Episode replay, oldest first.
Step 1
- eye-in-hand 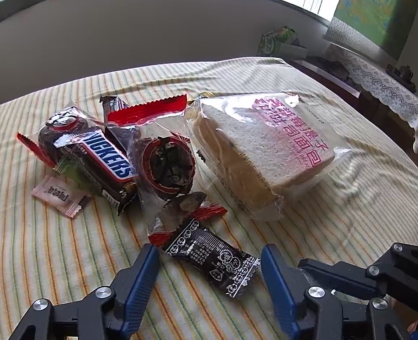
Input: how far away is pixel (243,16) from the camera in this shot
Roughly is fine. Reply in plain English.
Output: I'd say 0.72 m.
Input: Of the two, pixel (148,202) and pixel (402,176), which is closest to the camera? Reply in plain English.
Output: Pixel (148,202) sits closer.
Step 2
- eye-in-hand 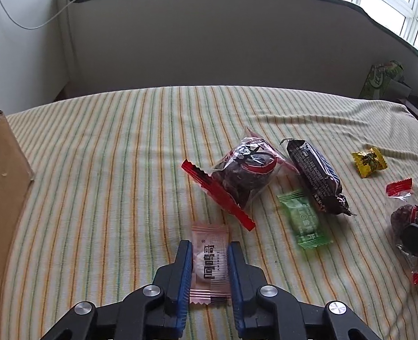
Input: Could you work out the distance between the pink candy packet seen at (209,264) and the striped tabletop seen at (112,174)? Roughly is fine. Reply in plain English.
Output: Looks like 0.09 m.
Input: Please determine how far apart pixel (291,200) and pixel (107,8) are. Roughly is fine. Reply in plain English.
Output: I get 0.64 m.
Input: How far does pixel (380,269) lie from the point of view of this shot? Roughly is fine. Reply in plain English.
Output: It's 0.11 m away.
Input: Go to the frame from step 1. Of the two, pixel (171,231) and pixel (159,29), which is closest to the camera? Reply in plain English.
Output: Pixel (171,231) is in front.
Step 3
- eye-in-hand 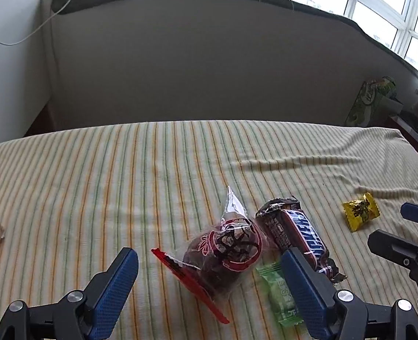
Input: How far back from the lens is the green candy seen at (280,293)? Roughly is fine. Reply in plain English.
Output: 0.12 m, roughly.
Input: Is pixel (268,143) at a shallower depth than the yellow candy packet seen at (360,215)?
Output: Nope
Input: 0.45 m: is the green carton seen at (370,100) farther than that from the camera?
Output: Yep
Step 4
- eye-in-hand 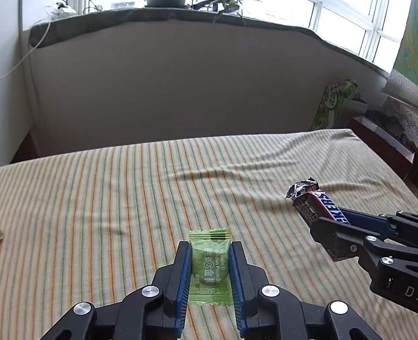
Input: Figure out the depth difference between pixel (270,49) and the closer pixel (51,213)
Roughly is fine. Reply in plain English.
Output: The gap is 0.47 m.
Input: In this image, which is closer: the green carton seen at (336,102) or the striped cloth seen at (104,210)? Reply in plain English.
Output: It looks like the striped cloth is nearer.
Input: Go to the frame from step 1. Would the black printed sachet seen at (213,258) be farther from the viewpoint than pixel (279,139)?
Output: Nope
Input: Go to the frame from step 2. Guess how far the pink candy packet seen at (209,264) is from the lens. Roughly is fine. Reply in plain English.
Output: I'd estimate 0.11 m.
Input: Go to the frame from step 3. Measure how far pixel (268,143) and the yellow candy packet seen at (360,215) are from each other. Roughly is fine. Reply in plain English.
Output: Approximately 0.12 m.
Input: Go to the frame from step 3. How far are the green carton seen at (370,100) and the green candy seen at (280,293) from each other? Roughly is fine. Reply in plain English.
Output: About 0.90 m.
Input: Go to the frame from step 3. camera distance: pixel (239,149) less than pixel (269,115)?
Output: Yep
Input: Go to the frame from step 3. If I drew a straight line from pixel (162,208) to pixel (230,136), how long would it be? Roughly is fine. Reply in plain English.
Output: Roughly 0.11 m.
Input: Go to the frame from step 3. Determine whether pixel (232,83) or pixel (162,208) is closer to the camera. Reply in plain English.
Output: Pixel (162,208), I think.
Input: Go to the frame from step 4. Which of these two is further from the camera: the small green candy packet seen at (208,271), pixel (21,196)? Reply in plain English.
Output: Pixel (21,196) lies farther out.
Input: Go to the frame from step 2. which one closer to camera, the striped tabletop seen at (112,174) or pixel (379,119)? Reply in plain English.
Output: It looks like the striped tabletop seen at (112,174) is nearer.
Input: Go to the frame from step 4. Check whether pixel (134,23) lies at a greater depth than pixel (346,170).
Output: Yep
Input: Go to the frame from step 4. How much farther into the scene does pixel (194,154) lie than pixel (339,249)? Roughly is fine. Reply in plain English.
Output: Pixel (194,154) is 0.16 m farther back.
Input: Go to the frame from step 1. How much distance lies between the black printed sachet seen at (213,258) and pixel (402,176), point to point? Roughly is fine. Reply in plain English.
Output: Around 0.30 m.
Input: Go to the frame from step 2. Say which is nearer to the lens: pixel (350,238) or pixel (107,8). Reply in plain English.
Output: Pixel (350,238) is closer to the camera.
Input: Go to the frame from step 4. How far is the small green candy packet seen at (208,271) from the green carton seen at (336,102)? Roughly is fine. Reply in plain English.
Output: roughly 0.92 m
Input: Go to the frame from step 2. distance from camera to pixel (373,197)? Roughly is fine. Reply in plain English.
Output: 0.16 m, roughly.
